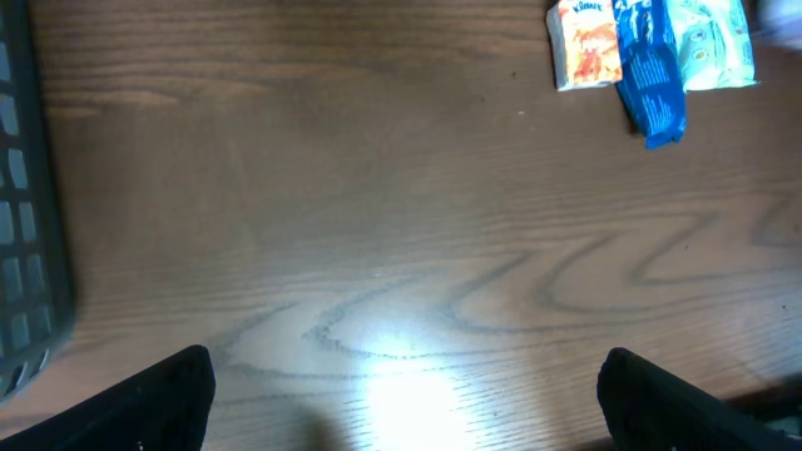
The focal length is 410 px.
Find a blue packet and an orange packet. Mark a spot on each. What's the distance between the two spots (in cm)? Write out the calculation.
Blue packet: pixel (649, 87), depth ≈ 36.7 cm
Orange packet: pixel (580, 20), depth ≈ 35.2 cm
Gap in the image plane ≈ 8.7 cm
Depth gap = 36.7 − 35.2 = 1.5 cm
Total distance = √(gap in the image plane² + depth gap²) = √(8.7² + 1.5²) = 8.8 cm
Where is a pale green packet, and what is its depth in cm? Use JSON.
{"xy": [708, 20], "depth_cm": 37.8}
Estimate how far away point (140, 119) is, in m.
0.326
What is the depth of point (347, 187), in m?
0.354
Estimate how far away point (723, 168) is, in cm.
41.2
